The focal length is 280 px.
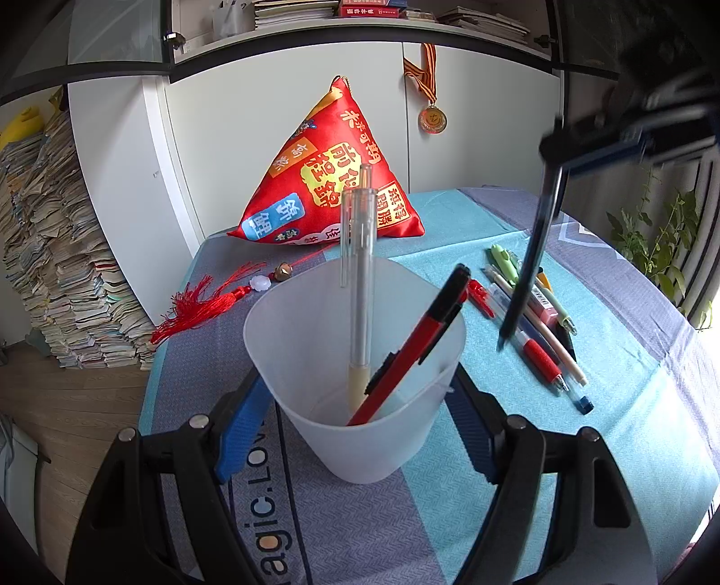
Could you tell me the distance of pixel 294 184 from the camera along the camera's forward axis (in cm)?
22.6

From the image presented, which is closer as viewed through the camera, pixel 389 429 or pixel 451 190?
pixel 389 429

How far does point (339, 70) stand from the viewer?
0.426 m

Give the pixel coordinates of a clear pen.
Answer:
(361, 279)

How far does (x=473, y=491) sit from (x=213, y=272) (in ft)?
1.062

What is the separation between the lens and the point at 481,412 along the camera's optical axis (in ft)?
0.252

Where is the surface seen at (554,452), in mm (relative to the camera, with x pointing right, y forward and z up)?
(58, 58, -48)

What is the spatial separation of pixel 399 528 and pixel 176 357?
20.8 cm

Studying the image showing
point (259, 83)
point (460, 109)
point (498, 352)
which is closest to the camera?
point (498, 352)

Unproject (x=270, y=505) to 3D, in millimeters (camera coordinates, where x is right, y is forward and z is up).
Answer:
(-49, 110, -114)

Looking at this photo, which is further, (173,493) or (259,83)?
(259,83)

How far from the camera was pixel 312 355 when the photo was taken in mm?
133

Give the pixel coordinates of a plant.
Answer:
(658, 239)

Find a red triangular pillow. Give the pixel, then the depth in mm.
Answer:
[334,180], 238 mm

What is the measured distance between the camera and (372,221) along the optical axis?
10.5 cm

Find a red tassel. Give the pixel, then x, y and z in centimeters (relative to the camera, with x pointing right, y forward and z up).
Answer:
(202, 302), at (-15.8, 24.1, -0.9)

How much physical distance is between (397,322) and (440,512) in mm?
104

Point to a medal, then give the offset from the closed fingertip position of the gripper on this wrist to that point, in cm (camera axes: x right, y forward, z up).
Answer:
[433, 118], offset (16.1, 38.3, 42.6)

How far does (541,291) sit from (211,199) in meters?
0.637

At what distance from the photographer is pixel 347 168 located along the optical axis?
241mm

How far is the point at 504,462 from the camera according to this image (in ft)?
0.199

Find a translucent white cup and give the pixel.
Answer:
[311,353]

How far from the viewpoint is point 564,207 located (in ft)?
2.400
